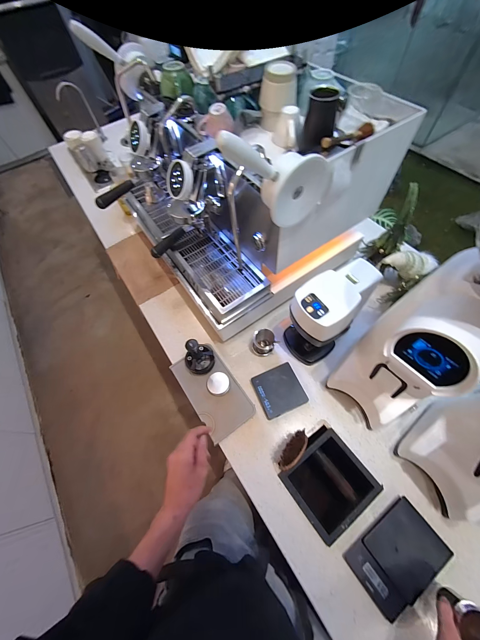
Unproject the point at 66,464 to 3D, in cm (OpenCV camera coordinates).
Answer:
(-90.7, 75.7, 128.9)

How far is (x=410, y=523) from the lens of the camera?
0.509m

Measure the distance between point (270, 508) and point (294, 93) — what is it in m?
0.934

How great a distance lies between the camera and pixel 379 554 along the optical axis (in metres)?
0.507

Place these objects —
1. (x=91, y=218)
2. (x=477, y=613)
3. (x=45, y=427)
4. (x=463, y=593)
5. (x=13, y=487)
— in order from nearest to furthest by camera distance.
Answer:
(x=477, y=613) < (x=463, y=593) < (x=91, y=218) < (x=13, y=487) < (x=45, y=427)

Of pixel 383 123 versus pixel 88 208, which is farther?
pixel 88 208

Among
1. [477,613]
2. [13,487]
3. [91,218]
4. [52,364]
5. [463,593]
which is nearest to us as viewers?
[477,613]

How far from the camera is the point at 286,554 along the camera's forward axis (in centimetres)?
53.7

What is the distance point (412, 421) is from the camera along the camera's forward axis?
0.634 metres

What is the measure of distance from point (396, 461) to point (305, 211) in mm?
623

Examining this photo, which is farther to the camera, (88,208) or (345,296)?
(88,208)

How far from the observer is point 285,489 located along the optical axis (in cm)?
58.6

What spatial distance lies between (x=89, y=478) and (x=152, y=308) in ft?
3.472

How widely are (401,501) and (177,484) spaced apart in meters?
0.489

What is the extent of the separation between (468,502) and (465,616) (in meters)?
0.175

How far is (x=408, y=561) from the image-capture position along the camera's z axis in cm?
49.0

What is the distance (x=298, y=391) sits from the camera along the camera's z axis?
675 millimetres

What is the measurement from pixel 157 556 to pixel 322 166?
687 mm

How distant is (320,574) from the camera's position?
51.5 centimetres

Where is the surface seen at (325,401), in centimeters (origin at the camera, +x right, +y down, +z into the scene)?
(23.4, 22.3, 67.3)

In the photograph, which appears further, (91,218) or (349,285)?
(91,218)

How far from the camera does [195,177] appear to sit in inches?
22.36

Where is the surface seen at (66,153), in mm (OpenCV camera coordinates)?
(-887, -851, 1261)
